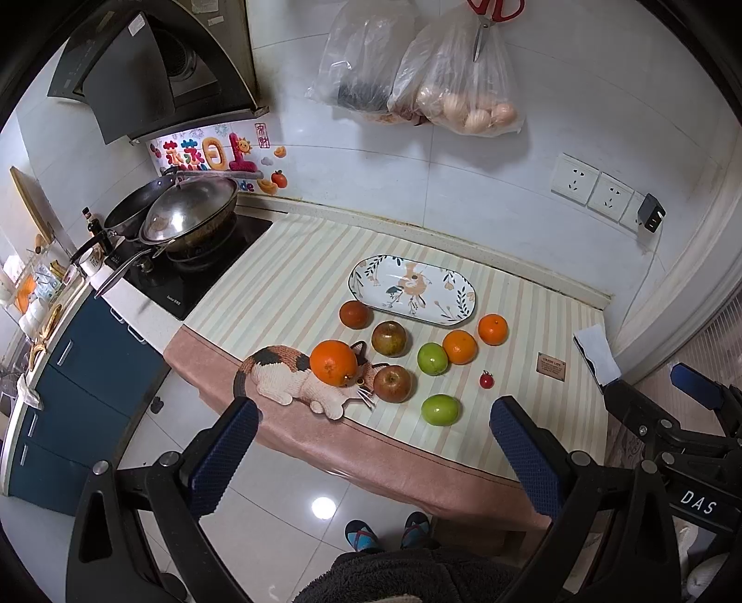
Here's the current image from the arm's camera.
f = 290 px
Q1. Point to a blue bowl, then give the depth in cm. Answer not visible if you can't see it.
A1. not visible

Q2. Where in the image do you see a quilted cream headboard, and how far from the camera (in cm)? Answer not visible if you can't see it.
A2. not visible

Q3. what depth is the patterned plate at
Answer not visible if you can't see it.
A3. About 62.6 centimetres

